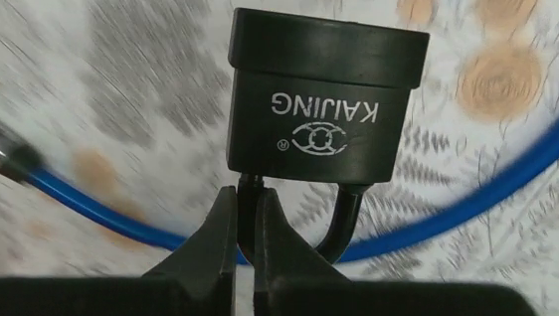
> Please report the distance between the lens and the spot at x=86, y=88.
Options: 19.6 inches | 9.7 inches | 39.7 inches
9.7 inches
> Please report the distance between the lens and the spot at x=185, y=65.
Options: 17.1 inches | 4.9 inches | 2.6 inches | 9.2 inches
9.2 inches
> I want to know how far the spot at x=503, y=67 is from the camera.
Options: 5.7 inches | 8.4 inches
8.4 inches
